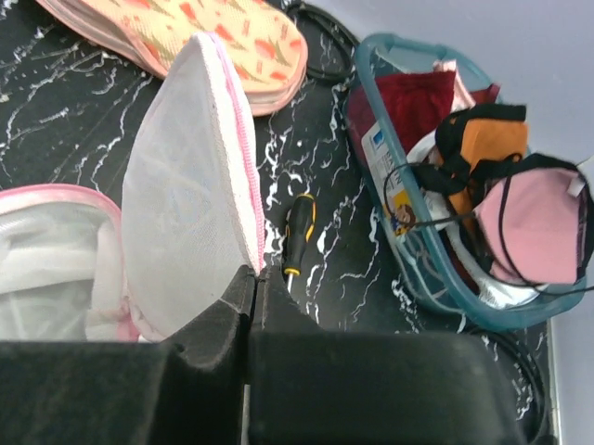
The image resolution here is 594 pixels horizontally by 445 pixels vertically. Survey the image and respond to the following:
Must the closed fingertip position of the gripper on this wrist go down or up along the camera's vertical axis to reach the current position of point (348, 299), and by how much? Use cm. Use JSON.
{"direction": "down", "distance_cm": 5.9}

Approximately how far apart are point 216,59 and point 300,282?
10.52 inches

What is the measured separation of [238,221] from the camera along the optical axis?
13.8cm

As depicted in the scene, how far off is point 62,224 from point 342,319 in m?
0.259

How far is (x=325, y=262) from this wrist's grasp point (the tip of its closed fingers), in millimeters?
271

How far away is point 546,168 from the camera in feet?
1.378

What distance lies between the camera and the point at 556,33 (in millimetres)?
566

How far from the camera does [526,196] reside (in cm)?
42.4

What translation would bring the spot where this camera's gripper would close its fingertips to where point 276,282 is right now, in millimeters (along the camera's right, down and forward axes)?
(8, -1, -28)

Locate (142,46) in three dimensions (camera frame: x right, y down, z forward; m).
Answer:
(-0.153, -0.174, 0.390)

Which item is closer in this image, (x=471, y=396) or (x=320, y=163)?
(x=471, y=396)

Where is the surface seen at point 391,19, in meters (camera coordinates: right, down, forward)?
(0.142, -0.307, 0.614)

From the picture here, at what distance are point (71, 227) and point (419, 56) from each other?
18.47 inches

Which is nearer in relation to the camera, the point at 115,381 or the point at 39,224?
the point at 115,381

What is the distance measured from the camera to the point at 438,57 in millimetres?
550

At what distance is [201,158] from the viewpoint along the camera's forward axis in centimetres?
16.7

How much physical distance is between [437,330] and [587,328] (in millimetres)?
256

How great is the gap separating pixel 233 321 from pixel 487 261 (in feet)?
1.257

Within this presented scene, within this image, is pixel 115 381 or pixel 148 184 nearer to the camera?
pixel 115 381

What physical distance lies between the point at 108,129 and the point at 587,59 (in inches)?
25.05

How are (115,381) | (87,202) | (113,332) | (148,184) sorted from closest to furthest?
(115,381) < (148,184) < (113,332) < (87,202)

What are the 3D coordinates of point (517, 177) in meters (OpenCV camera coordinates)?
(0.221, -0.045, 0.412)

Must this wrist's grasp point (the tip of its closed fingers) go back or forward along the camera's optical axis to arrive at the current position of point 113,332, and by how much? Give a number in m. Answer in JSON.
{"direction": "forward", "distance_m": 0.107}

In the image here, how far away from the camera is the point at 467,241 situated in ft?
1.386

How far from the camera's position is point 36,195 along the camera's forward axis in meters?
0.267

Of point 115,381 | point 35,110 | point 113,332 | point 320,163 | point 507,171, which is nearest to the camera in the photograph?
point 115,381

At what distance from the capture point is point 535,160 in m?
0.412
